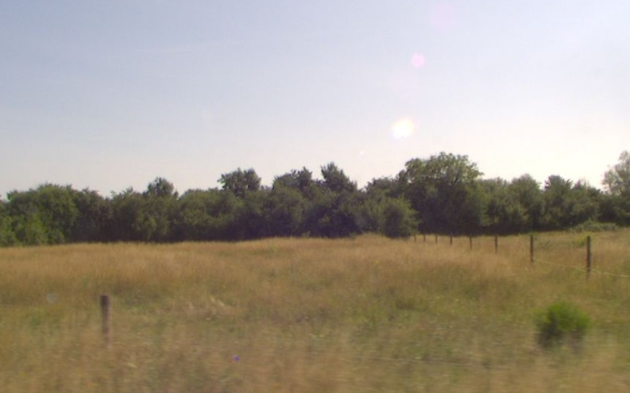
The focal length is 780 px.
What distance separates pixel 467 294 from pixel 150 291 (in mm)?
10564

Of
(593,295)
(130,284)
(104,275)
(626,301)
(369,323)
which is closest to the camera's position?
(369,323)

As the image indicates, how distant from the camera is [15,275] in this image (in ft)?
92.8

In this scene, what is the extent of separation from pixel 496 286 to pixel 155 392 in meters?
17.8

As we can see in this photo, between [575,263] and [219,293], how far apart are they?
666 inches

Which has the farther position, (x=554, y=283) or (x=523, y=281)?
(x=554, y=283)

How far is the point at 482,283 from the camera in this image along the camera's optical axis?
83.8 feet

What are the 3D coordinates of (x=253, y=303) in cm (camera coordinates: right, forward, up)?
(-168, 2102, -280)

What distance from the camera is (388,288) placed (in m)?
27.0

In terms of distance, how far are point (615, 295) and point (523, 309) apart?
272cm

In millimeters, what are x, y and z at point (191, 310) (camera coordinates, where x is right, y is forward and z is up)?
(-3614, 22369, -3185)

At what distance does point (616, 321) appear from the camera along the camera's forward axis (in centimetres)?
1793

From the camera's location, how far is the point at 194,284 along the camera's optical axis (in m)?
29.3

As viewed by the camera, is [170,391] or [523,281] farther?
[523,281]

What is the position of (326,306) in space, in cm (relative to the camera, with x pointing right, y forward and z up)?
(27, 2007, -273)

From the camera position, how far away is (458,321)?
751 inches

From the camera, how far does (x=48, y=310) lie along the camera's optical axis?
70.4 ft

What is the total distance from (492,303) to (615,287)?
11.8 feet

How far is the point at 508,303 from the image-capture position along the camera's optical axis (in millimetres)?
22529

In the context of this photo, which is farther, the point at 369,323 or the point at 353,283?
the point at 353,283

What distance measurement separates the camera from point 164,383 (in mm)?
9111

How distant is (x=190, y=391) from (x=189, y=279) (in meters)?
21.1

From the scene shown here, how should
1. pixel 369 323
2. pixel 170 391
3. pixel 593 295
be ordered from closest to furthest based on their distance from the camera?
pixel 170 391 < pixel 369 323 < pixel 593 295
